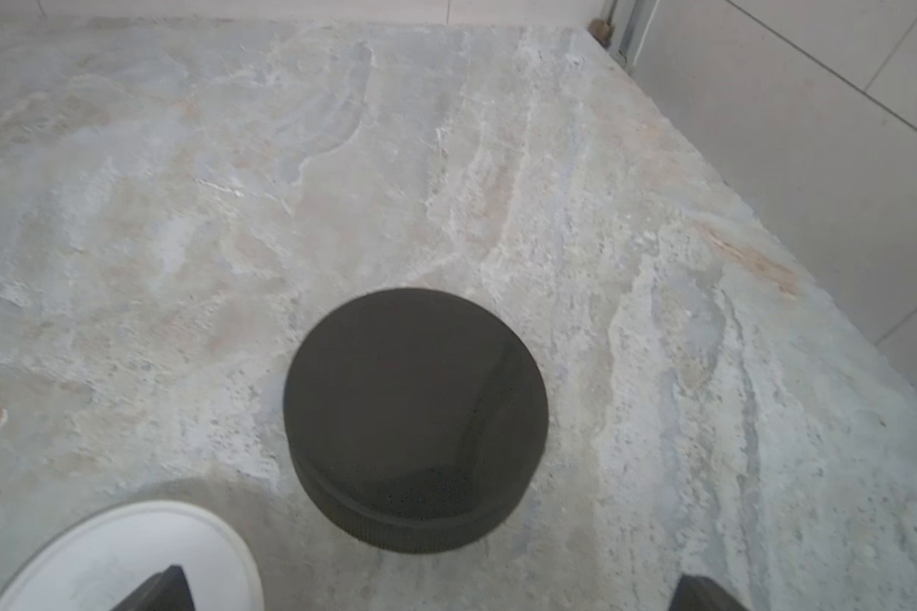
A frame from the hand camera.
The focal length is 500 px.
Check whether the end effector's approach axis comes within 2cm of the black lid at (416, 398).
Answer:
yes
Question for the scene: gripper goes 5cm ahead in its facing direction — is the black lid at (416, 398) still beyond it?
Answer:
yes
